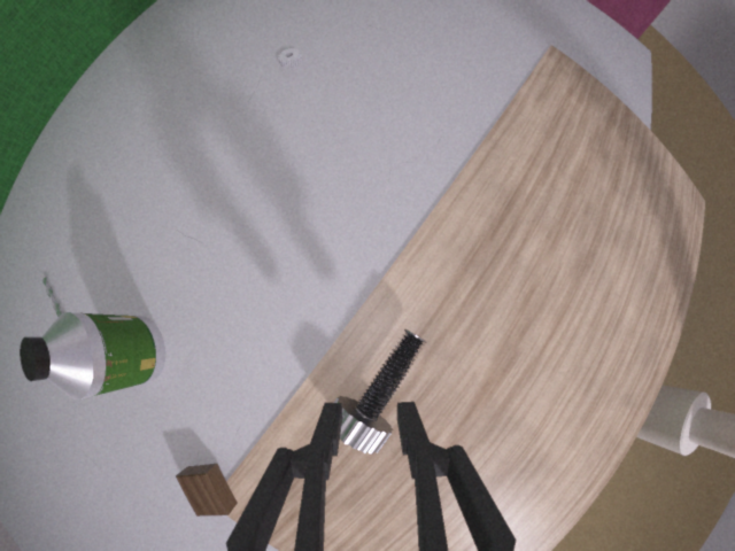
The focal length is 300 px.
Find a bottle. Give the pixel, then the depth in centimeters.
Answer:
[94, 354], 14.8 centimeters

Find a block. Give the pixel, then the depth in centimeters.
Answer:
(207, 490), 19.3 centimeters

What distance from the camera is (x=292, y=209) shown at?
0.834 feet

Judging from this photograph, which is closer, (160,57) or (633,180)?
(633,180)

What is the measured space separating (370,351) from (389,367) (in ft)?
0.106

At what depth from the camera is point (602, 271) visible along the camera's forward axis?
0.243 metres

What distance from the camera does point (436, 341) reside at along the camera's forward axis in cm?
23.6

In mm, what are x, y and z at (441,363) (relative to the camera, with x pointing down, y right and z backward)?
(71, 60, -234)

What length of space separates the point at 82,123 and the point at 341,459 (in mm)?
578

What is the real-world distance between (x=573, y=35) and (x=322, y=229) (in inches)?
19.84

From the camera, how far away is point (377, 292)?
9.52 inches

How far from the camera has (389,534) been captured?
0.693 ft

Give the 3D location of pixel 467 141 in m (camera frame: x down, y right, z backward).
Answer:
(-0.129, 0.097, -0.263)

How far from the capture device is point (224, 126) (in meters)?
0.268

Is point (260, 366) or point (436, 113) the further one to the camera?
point (436, 113)

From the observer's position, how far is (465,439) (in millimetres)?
225

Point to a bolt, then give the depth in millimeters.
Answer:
[366, 412], 197 millimeters

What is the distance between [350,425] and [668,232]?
42.8 cm

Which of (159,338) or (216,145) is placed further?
(216,145)

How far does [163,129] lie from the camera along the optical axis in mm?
270
